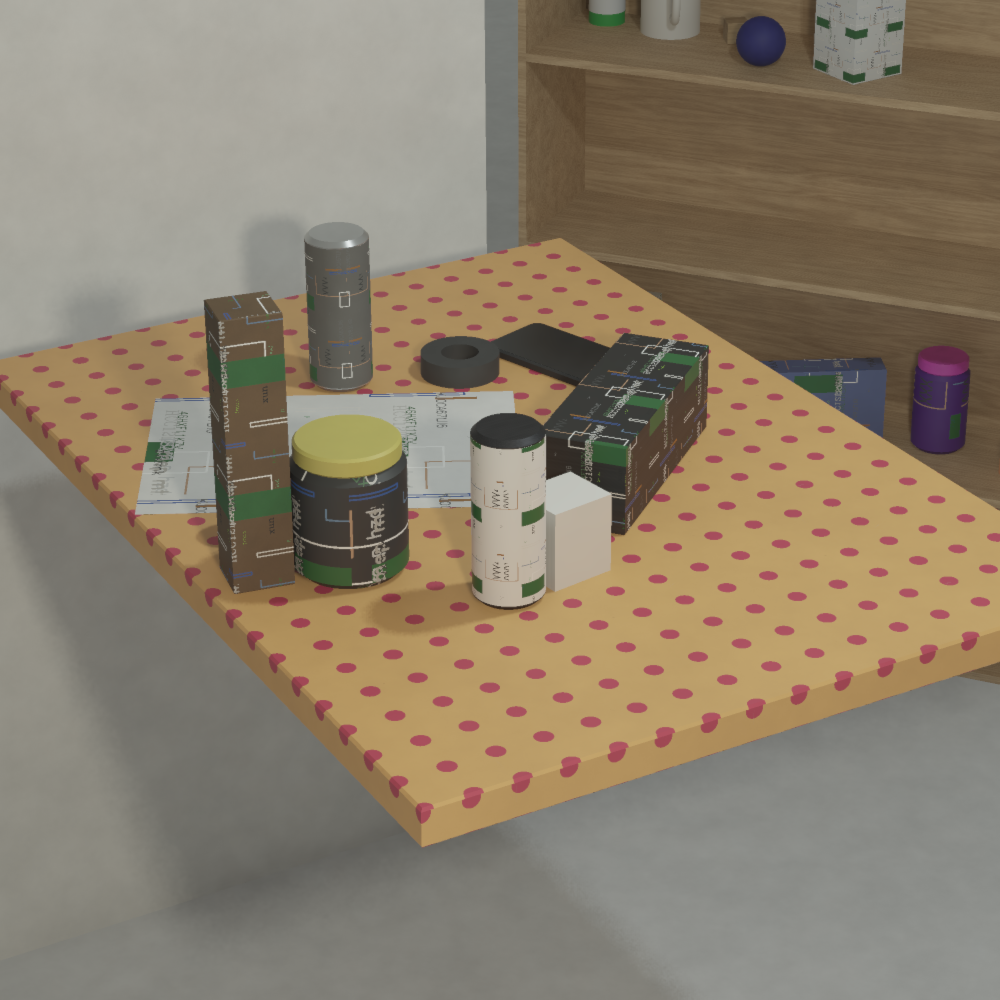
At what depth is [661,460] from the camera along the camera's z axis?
83.12 inches

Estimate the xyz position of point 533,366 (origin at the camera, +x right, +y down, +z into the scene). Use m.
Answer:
(0.028, -0.113, 2.316)

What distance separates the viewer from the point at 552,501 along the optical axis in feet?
6.448

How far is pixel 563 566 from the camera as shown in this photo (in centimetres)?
197.1

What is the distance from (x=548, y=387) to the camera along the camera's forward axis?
7.512 feet

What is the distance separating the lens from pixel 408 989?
108.63 inches

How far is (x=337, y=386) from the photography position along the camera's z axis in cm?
227.7

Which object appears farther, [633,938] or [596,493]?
[633,938]

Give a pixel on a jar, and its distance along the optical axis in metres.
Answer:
[349,501], 1.941 metres

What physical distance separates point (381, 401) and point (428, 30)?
0.514m

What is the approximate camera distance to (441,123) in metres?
2.672

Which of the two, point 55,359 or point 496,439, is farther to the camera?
point 55,359

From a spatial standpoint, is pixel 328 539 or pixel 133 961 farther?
pixel 133 961

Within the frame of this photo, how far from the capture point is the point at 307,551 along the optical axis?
197.2 centimetres

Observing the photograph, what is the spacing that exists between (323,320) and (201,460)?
0.557ft

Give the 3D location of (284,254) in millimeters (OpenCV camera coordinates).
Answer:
(-208, -237, 2642)

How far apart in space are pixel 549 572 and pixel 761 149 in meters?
1.456

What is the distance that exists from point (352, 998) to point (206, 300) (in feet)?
3.459
